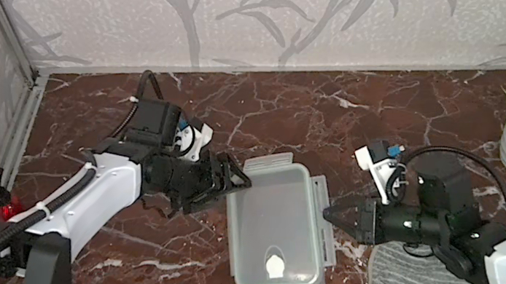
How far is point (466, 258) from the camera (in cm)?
64.4
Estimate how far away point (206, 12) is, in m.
1.15
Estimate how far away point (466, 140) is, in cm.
110.9
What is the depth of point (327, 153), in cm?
108.8
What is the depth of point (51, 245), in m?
0.47
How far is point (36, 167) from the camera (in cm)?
106.9
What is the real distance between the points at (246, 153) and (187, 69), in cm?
28.9
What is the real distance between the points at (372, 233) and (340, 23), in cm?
57.9
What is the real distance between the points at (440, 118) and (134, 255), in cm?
68.6
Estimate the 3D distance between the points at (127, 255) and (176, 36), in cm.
49.8
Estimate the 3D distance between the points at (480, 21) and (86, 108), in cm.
88.3
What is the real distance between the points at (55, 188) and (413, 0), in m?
0.82
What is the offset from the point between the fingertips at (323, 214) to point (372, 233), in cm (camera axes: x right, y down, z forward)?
5.7, 0.9, -9.3
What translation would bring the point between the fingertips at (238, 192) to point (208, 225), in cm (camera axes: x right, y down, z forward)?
-5.8, 7.3, 9.2
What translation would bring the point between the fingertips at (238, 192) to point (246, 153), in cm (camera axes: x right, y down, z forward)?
0.9, -5.2, 19.9
